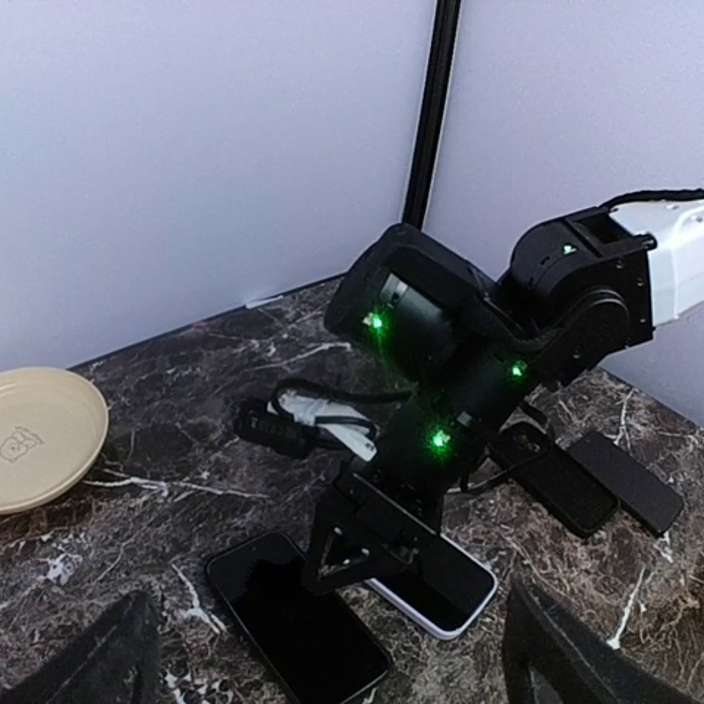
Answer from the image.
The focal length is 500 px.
Please give the three-axis offset from the jaws to the black phone at pixel column 321, row 651. Use centimetres.
Left by 0.3 centimeters; down by 22.7 centimeters; forward by 13.6 centimeters.

